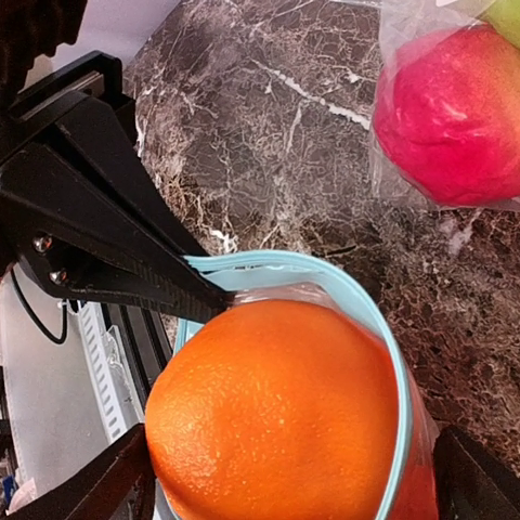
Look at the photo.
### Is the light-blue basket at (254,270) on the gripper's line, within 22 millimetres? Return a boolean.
false

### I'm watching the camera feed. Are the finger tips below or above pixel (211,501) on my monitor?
above

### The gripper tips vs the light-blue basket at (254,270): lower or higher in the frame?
lower

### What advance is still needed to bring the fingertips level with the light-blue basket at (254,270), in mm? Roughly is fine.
27 millimetres

